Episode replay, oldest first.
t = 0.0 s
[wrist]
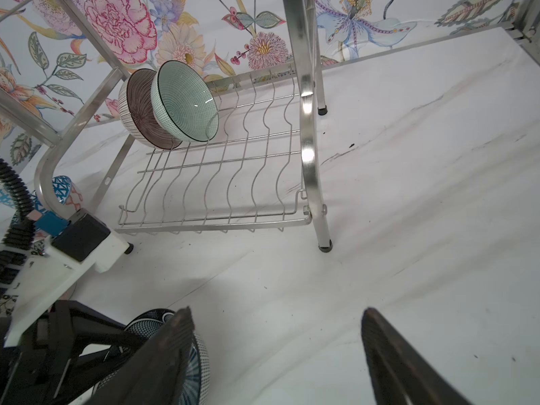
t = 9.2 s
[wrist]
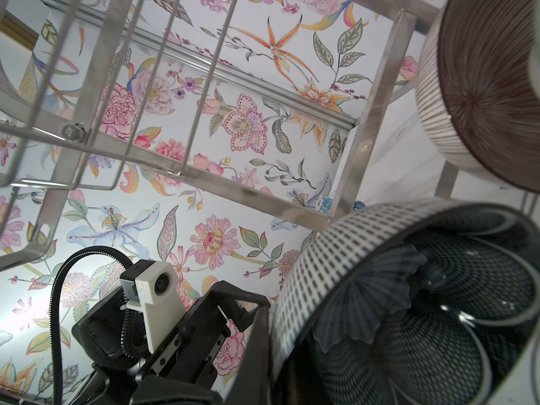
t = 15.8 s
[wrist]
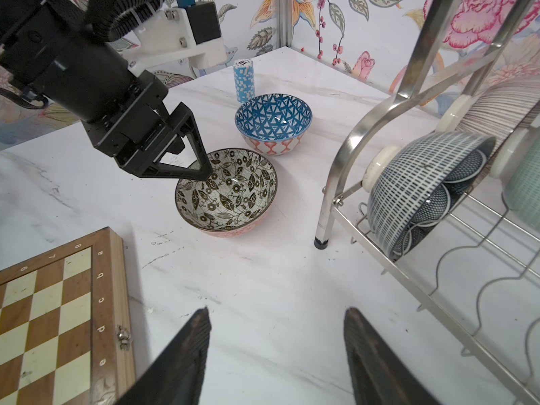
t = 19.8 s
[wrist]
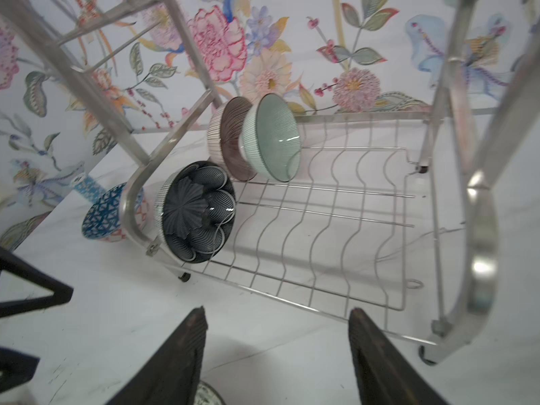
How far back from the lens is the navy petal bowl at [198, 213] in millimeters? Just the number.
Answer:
318
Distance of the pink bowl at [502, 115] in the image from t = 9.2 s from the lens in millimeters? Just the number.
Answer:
133
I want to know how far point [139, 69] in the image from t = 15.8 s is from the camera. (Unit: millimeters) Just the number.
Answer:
181
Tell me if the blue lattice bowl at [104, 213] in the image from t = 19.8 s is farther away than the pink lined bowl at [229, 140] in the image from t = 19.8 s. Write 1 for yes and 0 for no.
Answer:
1
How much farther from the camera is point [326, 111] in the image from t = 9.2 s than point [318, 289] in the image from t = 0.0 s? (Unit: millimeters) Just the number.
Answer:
427
